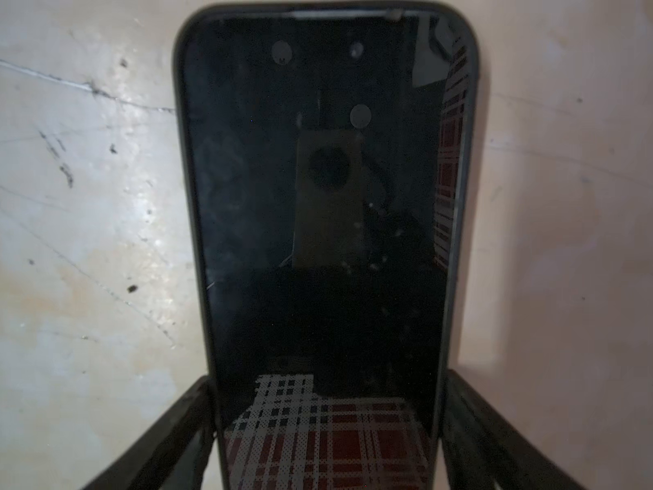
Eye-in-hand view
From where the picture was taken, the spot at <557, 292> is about 4 in away.
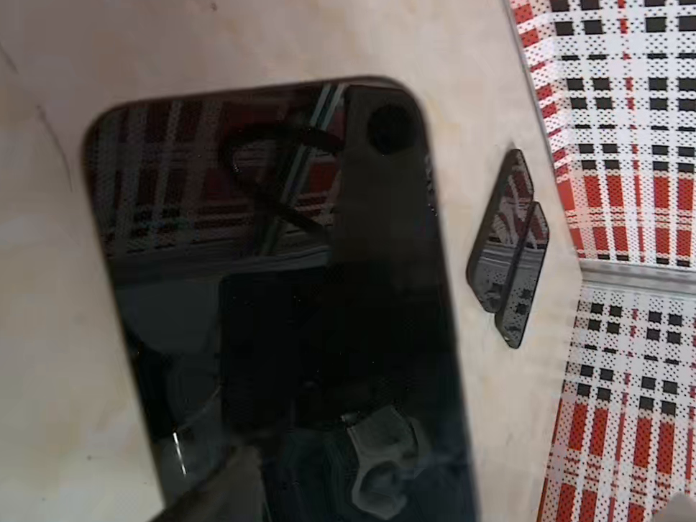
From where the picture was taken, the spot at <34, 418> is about 8 in away.
